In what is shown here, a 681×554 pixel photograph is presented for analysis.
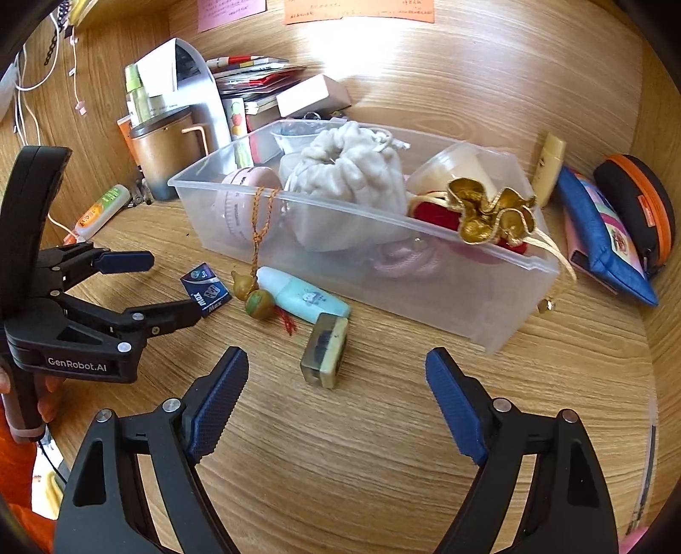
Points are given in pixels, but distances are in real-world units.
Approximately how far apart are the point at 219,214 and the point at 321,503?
0.605 ft

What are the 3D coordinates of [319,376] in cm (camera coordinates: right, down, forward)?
(-0.9, 4.6, 12.5)

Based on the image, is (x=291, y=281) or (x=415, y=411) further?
(x=291, y=281)

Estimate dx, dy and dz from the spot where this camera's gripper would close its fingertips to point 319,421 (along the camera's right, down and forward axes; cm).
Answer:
(-1.0, 3.5, -0.6)

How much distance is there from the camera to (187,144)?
25.9 centimetres

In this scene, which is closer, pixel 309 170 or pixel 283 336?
pixel 309 170

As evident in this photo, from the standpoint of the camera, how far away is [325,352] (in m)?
0.13

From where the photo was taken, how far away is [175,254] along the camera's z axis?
0.22 metres

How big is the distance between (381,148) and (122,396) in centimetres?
22.2

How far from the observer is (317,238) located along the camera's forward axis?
142 millimetres

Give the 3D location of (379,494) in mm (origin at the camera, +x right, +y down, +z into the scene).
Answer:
(21, 101, 95)

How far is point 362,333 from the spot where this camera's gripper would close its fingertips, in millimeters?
35

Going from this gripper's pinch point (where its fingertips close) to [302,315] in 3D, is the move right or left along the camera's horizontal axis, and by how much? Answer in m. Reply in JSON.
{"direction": "left", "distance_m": 0.022}

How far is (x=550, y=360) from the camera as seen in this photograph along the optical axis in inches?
5.21

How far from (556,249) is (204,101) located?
37.8cm

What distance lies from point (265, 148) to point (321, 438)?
0.27m

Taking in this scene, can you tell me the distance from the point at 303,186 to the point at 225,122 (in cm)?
23.7

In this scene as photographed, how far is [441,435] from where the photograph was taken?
0.373 ft

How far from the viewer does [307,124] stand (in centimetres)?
24.7

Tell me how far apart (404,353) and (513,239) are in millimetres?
89

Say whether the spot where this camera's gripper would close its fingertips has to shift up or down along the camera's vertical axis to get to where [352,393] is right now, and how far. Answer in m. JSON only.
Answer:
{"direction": "down", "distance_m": 0.023}

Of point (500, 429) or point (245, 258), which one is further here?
point (245, 258)

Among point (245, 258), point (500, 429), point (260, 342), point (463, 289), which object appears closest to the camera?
point (500, 429)

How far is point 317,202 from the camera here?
122 millimetres

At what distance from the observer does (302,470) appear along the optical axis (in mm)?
105

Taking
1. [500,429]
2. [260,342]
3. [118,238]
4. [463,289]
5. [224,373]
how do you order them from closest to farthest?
[500,429]
[224,373]
[463,289]
[260,342]
[118,238]

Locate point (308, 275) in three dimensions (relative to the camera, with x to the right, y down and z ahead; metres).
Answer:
(-0.018, -0.005, 0.176)
